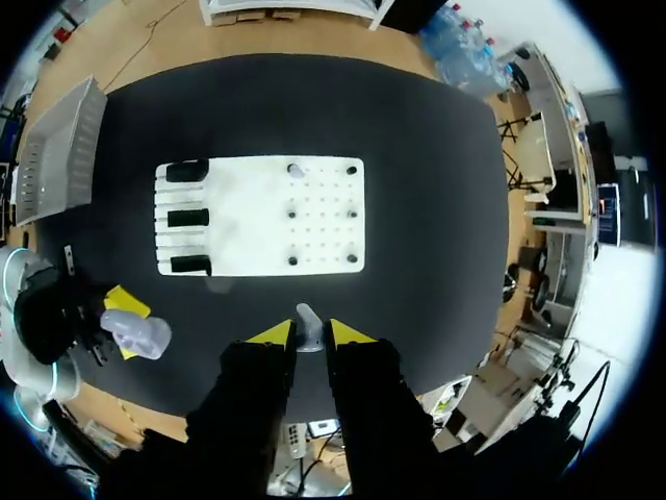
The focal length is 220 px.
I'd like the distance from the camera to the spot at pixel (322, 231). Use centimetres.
29
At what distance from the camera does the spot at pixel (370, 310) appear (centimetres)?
32
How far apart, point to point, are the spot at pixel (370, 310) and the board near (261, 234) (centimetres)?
20
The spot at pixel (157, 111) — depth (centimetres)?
23
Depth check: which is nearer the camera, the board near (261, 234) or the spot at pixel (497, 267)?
board near (261, 234)
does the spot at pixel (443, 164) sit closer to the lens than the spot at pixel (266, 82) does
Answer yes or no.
No
